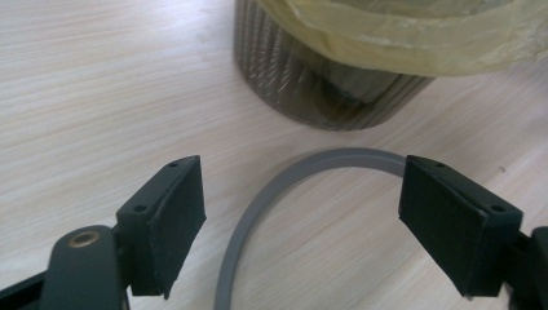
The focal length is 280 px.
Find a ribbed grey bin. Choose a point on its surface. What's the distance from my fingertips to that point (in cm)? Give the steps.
Where the fingertips would meet: pixel (298, 173), depth ≈ 11.4 cm
Ribbed grey bin: pixel (323, 91), depth ≈ 18.9 cm
Forward = object depth - fingertip depth = 18.9 - 11.4 = 7.5 cm
Right of the fingertips ≈ 2.4 cm
Down from the fingertips ≈ -5.1 cm
Straight-line distance = sqrt(forward^2 + right^2 + down^2) = sqrt(7.5^2 + 2.4^2 + (-5.1)^2) = 9.4 cm
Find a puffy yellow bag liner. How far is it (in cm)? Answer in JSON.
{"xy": [415, 31], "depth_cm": 12.9}
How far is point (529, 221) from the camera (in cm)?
23.1
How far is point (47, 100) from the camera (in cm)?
18.6
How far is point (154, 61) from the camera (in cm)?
22.2
